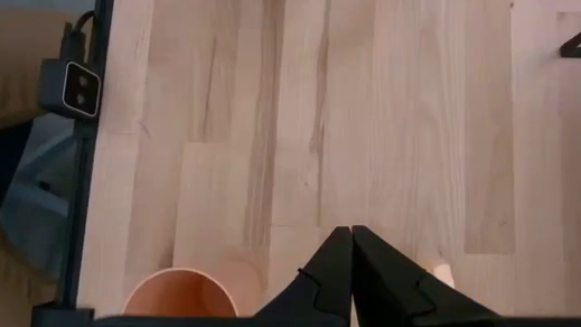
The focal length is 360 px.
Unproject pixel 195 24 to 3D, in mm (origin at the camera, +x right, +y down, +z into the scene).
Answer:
(-99, -146, 393)

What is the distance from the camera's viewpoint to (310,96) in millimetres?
369

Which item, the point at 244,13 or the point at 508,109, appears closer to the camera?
the point at 508,109

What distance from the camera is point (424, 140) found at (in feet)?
1.151

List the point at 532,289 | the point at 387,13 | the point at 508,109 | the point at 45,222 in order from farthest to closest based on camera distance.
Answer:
the point at 45,222 → the point at 387,13 → the point at 508,109 → the point at 532,289

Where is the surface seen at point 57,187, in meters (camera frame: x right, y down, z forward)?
(-0.712, 0.075, 1.146)

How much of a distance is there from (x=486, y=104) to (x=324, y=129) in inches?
6.47

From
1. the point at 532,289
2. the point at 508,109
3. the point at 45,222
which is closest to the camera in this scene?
the point at 532,289

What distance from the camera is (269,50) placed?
1.248ft

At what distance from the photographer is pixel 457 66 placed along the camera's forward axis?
359 mm

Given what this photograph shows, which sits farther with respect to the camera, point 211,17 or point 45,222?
point 45,222

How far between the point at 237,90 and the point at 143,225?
0.540 ft

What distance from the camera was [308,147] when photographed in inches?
14.20

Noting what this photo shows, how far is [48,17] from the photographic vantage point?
0.620 metres

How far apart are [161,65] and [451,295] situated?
0.386 meters

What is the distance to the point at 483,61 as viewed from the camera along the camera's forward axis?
35.8 centimetres

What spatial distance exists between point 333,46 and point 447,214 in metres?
0.204

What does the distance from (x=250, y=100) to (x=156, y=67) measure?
0.348ft

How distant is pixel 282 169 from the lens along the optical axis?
1.180 ft

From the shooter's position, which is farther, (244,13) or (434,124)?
(244,13)

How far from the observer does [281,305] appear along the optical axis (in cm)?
6.1

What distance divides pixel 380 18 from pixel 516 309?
1.036 feet

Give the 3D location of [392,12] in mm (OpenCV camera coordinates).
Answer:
(106, -156, 375)
